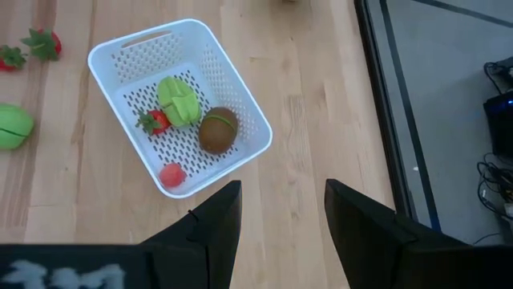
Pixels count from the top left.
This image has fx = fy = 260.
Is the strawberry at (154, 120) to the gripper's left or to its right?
Left.
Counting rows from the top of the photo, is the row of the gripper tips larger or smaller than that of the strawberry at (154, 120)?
Larger.
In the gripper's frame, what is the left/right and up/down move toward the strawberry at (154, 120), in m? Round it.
0.14 m to the left, then 0.03 m down.
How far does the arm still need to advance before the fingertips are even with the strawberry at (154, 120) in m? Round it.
0.23 m.
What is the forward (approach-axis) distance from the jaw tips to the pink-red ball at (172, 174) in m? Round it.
0.20 m.
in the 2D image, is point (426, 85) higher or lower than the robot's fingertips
Higher.
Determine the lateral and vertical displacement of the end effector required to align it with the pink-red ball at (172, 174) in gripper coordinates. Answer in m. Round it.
0.12 m to the left, then 0.09 m down.
